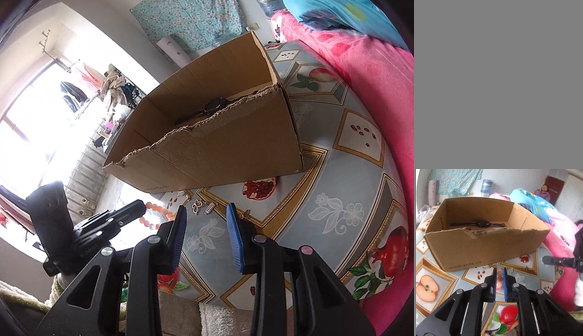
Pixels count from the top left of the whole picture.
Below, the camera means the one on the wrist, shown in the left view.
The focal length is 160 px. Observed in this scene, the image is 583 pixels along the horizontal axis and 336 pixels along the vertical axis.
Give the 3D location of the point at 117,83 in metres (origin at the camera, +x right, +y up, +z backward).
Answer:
(-1.183, 1.187, -1.679)

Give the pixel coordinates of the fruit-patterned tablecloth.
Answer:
[336, 194]

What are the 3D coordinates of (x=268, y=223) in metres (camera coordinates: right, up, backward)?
(0.069, -0.057, -0.157)

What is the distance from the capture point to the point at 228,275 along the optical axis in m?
0.15

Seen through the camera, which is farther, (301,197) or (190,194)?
(190,194)

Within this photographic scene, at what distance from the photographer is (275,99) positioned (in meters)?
0.09

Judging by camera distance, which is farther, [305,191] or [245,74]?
[245,74]

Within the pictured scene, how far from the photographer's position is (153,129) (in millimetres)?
367

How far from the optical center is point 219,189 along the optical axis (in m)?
0.22

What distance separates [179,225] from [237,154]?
0.09 m

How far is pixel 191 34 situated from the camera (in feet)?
4.88

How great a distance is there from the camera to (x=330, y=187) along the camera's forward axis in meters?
0.12

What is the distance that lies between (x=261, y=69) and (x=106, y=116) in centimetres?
229.0

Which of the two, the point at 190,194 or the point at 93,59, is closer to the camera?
the point at 190,194

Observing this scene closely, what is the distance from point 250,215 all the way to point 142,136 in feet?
0.94

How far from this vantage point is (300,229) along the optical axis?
0.13m

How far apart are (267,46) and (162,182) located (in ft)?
1.69

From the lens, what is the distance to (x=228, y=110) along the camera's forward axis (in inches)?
4.17
